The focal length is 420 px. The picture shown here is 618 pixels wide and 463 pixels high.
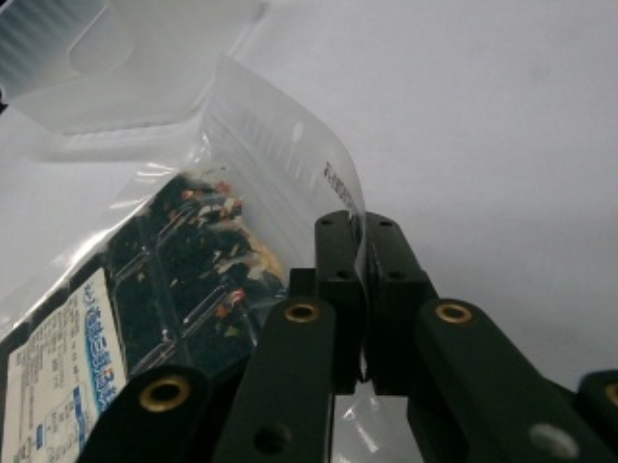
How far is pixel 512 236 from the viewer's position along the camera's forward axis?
121 mm

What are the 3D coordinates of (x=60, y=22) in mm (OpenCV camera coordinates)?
(-229, -194, 389)

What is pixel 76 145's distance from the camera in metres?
0.351

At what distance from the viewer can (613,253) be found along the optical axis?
10.5cm

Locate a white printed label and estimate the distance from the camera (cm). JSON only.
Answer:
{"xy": [66, 377], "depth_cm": 18.3}

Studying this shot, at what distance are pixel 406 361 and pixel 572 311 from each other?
5.2 centimetres

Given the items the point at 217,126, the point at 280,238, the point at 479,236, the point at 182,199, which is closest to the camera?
the point at 479,236

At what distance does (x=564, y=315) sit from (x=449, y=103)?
0.299ft

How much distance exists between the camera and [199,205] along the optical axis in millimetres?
206

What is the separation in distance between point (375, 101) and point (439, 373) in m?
0.144

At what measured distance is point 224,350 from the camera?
0.138 meters

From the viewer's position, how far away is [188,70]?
0.262 meters

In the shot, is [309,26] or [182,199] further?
[309,26]

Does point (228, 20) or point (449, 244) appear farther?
point (228, 20)

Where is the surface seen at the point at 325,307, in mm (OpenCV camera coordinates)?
(3, 13, 73)

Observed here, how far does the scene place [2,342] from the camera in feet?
0.753

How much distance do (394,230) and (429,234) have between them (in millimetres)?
43

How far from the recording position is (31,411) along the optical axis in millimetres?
182
